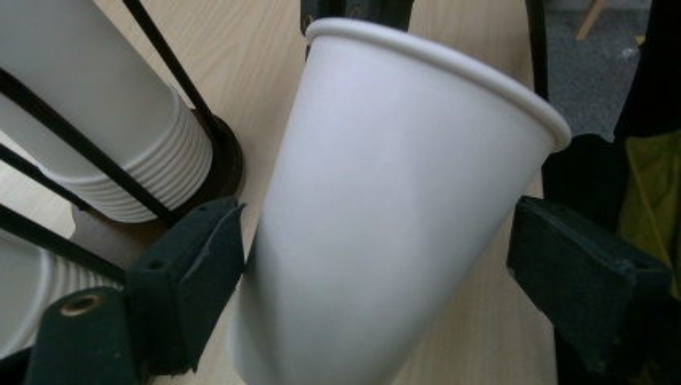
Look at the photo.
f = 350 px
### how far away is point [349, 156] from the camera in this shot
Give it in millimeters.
around 69 mm

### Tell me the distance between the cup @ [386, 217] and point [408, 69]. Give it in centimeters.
around 2.8 cm

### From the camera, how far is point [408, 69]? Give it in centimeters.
around 6.2 cm

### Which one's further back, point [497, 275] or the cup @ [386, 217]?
point [497, 275]

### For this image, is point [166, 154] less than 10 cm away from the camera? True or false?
false

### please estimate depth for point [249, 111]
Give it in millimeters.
around 257 mm

